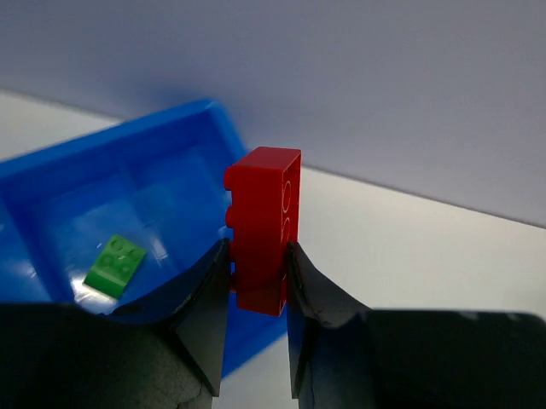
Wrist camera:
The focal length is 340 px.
length estimate for the small green plastic brick = 2 in
